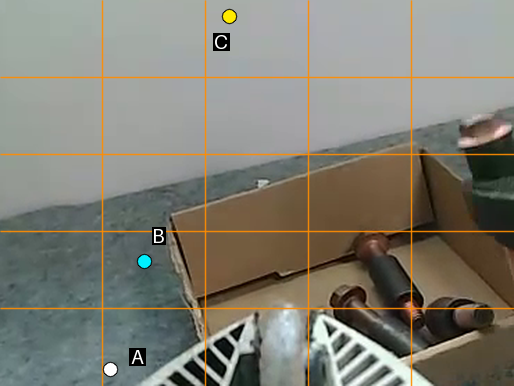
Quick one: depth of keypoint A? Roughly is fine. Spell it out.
thirty-two centimetres

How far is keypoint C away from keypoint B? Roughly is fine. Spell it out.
eighteen centimetres

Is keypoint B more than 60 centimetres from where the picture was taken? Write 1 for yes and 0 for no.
0

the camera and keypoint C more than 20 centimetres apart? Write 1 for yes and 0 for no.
1

